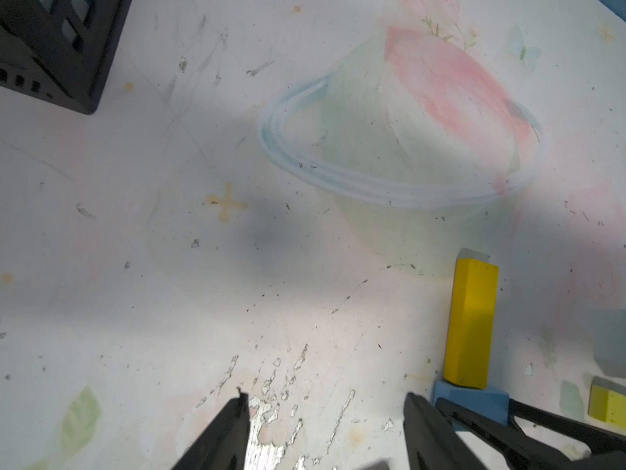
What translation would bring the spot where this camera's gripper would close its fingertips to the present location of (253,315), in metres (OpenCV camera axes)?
(-0.043, -0.007, 0.076)

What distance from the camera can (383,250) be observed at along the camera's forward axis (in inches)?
7.68

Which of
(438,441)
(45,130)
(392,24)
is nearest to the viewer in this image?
(438,441)

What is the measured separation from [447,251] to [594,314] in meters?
0.19

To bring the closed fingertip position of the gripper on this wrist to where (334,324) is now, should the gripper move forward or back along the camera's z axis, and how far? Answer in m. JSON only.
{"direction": "forward", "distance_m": 0.087}

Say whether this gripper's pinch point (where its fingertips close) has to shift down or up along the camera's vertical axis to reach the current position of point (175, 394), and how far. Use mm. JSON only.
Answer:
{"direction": "down", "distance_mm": 31}

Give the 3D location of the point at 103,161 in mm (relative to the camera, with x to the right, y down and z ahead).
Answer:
(-118, -38, 158)

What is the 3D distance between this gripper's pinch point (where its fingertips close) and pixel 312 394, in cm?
9.0

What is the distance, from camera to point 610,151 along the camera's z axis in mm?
281

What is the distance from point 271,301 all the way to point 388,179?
121 mm

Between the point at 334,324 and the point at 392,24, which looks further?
the point at 392,24

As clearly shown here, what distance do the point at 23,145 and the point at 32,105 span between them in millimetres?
21

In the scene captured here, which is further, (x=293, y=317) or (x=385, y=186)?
(x=385, y=186)

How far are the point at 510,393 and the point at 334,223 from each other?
207mm

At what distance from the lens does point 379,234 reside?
196mm

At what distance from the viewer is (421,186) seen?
0.690 ft

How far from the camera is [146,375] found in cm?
15.0

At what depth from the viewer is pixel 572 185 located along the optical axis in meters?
0.26

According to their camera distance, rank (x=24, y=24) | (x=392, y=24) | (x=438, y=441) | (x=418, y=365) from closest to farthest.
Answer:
(x=438, y=441) < (x=24, y=24) < (x=418, y=365) < (x=392, y=24)

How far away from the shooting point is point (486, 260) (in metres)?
0.22

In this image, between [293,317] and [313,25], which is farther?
[313,25]

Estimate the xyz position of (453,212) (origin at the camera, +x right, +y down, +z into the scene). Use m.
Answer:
(0.118, -0.017, 0.216)

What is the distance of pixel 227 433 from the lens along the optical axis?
0.234 ft

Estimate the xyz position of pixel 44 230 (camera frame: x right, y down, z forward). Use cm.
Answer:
(-14.1, -0.2, 14.7)

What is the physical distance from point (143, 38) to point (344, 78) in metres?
0.13

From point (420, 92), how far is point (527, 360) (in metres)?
0.24

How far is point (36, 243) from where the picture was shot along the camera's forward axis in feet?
0.48
